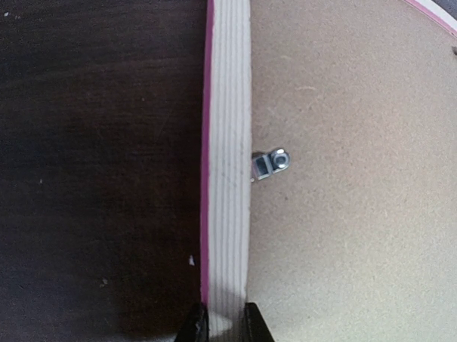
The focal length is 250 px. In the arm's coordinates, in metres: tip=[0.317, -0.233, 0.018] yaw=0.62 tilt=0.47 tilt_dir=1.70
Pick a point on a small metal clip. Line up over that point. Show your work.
Small metal clip: at (274, 161)
Where the gripper would land: (219, 303)
Error right in the image ~ 0.021 m
Error up in the image ~ 0.061 m
Image right, in the arm's axes = (cos(yaw), sin(yaw)) = (cos(0.62), sin(0.62)) = (0.814, 0.581)
Image up, in the arm's axes = (-sin(yaw), cos(yaw)) = (-0.581, 0.814)
Move = error right * image right + error up * image up = 0.021 * (0.814, 0.581) + 0.061 * (-0.581, 0.814) = (-0.018, 0.062) m
Goal = tip + move = (0.317, -0.233) + (-0.018, 0.062) = (0.299, -0.171) m
Distance to move = sqrt((-0.018)**2 + 0.062**2) = 0.065 m
Lined up before moving (within 0.02 m)? 0.065 >= 0.02, so no
